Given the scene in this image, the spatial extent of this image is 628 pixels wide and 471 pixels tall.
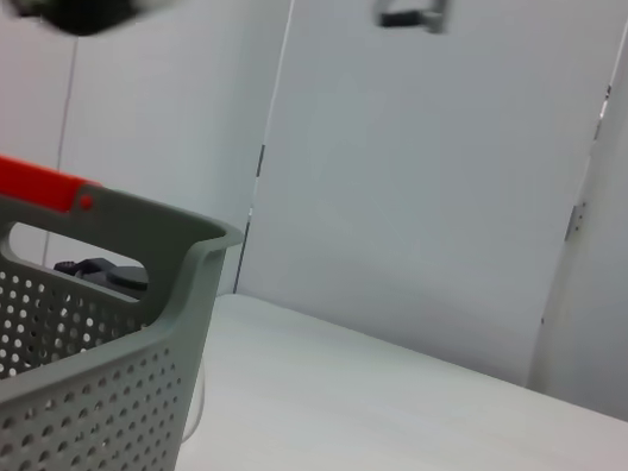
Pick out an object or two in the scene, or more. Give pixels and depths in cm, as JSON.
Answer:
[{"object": "bin", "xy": [74, 422], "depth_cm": 28.0}]

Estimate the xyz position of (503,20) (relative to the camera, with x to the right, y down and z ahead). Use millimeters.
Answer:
(219, -250, 859)

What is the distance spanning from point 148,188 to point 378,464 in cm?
35.7

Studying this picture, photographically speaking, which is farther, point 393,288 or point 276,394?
point 393,288

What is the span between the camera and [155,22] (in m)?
0.68

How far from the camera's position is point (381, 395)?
0.75 m

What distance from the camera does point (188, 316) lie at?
0.35m

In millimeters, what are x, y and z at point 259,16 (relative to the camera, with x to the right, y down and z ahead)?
(-65, -261, 863)

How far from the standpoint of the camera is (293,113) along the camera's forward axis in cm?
94.9

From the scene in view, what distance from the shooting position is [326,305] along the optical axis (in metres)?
0.97

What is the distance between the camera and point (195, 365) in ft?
1.25

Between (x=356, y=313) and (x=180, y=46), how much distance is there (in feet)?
1.36

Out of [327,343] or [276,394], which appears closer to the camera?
[276,394]

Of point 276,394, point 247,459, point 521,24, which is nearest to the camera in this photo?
point 247,459

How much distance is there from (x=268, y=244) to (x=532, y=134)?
36.2 centimetres

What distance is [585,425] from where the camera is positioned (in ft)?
2.61

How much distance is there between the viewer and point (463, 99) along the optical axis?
2.897ft

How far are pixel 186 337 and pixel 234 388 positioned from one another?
338 millimetres
